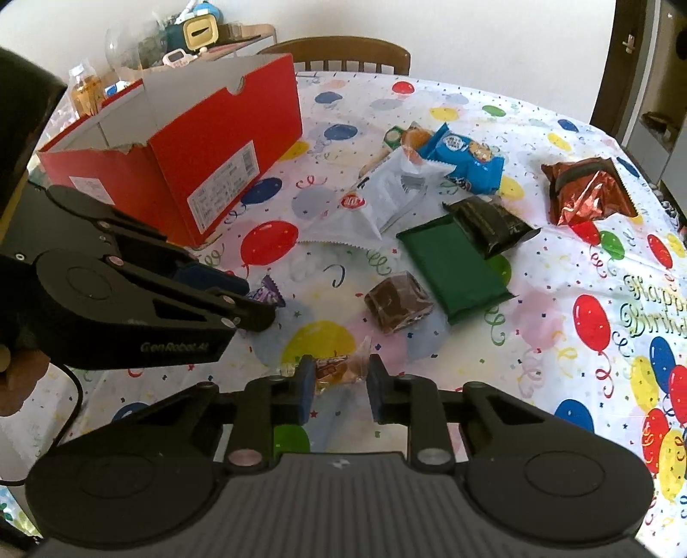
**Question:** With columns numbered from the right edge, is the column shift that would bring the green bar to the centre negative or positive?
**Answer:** positive

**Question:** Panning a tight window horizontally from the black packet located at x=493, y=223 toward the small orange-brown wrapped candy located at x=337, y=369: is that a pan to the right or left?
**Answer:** left

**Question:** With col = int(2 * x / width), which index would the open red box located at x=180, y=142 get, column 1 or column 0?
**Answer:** column 0

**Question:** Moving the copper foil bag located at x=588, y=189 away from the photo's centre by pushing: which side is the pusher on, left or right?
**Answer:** left

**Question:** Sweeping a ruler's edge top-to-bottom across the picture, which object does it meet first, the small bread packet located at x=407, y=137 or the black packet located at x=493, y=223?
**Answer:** the small bread packet

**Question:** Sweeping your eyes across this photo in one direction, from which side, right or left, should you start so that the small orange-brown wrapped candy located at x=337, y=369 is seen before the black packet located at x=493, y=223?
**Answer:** left

